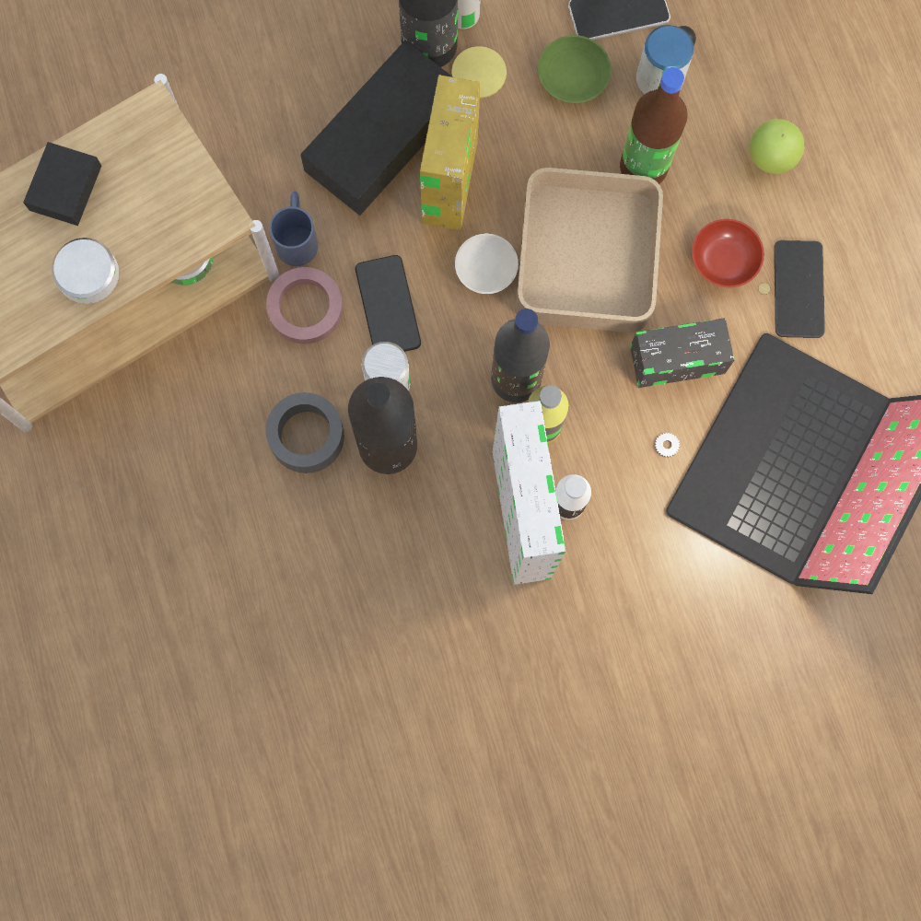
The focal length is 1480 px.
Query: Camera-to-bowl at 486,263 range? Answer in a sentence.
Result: The bowl at 486,263 appears at a camera distance of 7.4ft.
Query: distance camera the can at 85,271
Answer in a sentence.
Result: Judging by eye, the can at 85,271 is 6.5ft from the camera.
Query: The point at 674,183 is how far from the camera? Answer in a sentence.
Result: Measured from the camera, the point at 674,183 is 7.5ft away.
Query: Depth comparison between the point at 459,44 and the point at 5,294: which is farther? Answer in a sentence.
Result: Between the point at 459,44 and the point at 5,294, the one lying at greater depth is the point at 459,44.
